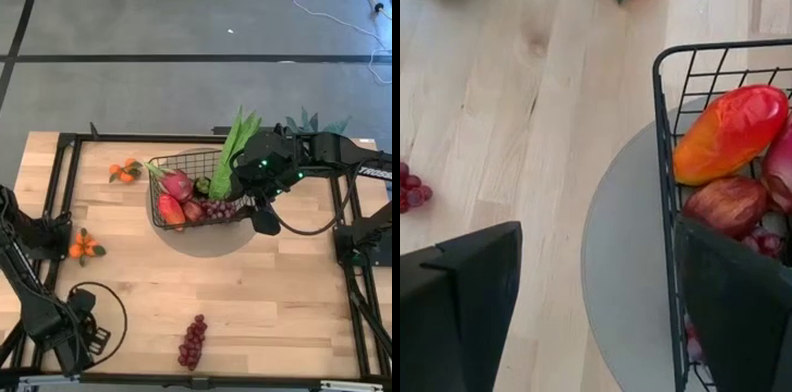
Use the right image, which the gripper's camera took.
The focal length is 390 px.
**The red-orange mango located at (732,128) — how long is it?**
About 11.4 cm.

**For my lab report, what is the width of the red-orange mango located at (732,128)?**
About 5.8 cm.

